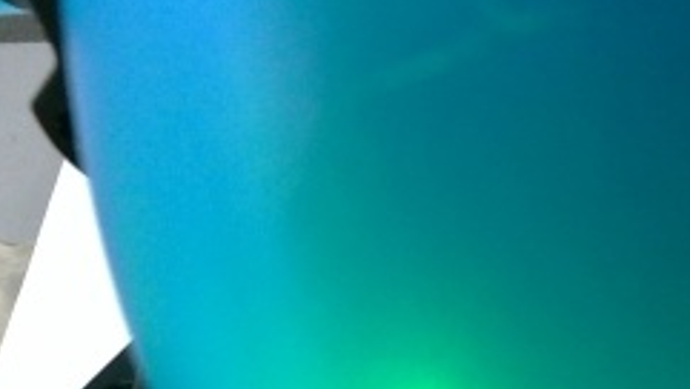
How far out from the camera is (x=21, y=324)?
0.244 m

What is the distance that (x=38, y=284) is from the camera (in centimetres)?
25.2

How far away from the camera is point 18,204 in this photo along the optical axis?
4.062 ft

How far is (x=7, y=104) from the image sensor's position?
55.96 inches

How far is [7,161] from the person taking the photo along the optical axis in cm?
131.3

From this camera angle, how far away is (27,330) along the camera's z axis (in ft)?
0.797

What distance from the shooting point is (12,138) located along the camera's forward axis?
135.1 centimetres

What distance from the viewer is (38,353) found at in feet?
0.776
